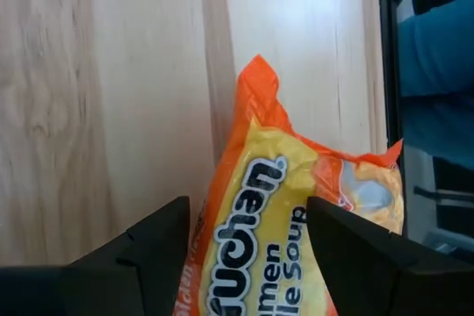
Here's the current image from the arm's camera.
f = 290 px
1. distance from fingertips to the packet?
1 inch
